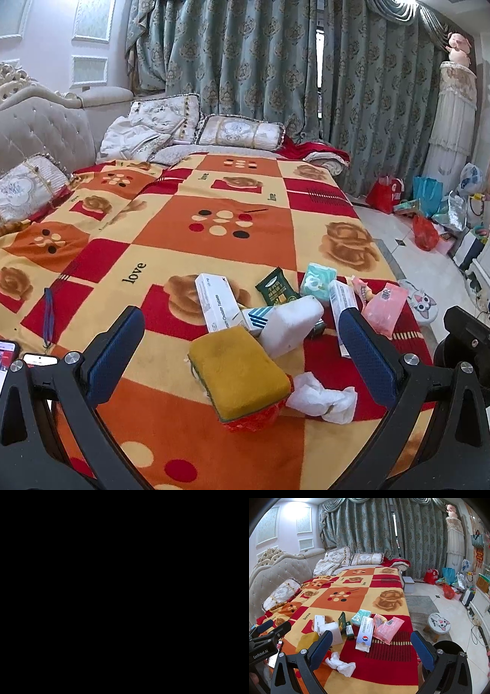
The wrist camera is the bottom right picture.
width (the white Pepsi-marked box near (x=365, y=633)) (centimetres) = 5
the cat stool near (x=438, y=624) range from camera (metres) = 0.66
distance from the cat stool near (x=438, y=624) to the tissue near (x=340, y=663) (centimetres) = 84
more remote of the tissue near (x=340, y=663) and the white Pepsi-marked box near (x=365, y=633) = white Pepsi-marked box
